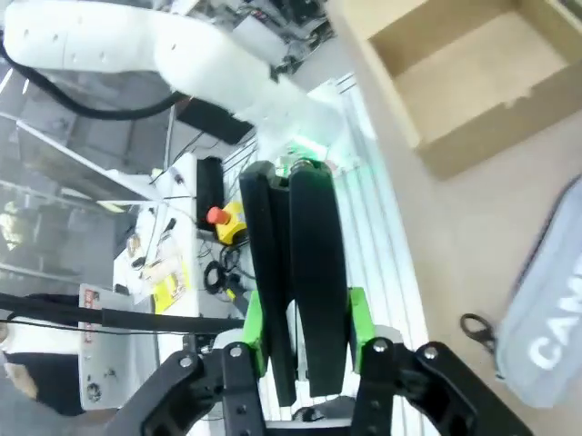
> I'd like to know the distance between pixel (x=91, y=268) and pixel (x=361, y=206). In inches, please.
105.5 in
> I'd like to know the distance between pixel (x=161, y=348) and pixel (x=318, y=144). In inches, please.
24.1 in
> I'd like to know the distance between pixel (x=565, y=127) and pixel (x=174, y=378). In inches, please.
15.7 in
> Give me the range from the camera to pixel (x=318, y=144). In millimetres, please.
629 mm
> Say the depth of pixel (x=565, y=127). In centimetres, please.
25.0 cm
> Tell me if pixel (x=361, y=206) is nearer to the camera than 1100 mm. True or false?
true
